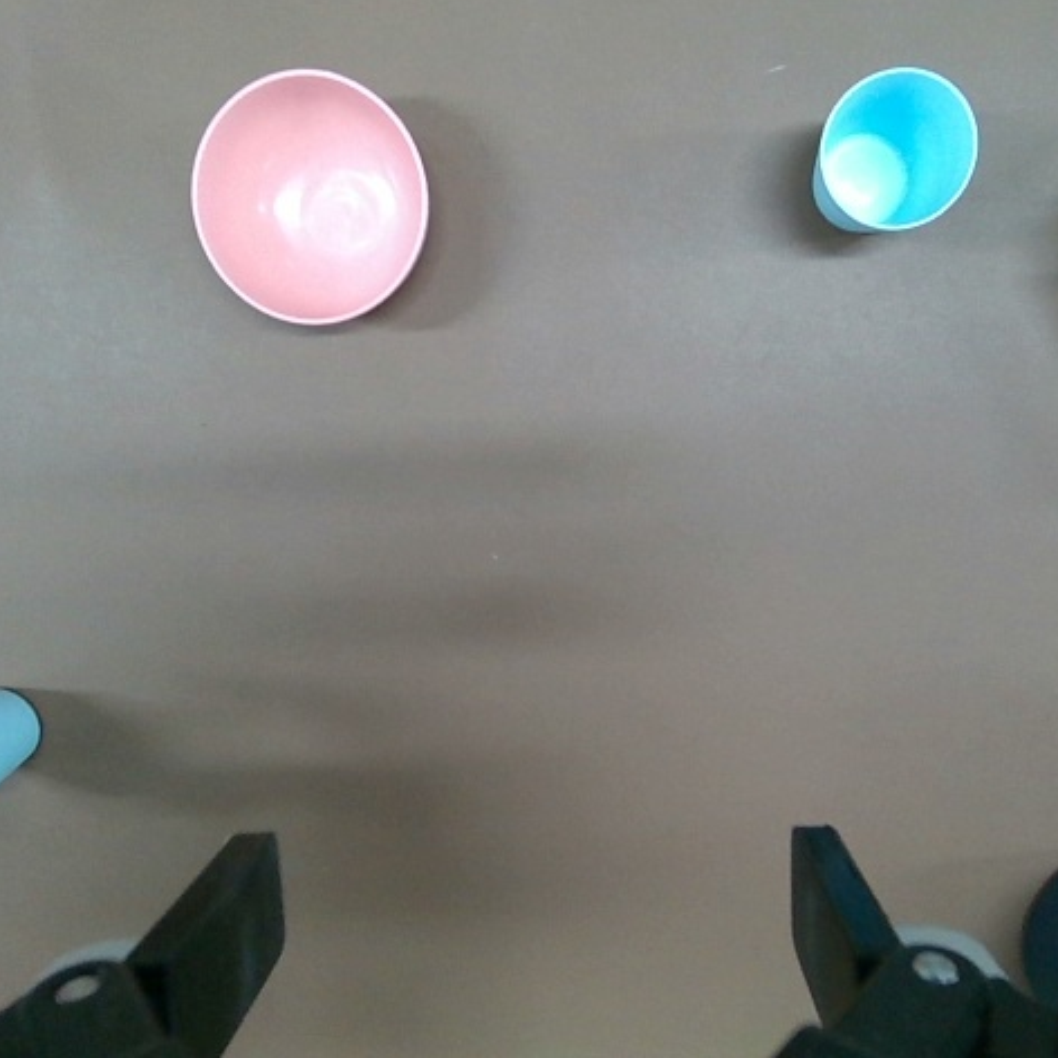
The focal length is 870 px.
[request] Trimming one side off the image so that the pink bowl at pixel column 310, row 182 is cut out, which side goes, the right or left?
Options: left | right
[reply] left
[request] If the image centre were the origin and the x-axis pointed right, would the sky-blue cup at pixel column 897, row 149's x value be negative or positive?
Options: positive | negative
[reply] positive
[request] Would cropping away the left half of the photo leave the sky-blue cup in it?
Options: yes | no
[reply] yes
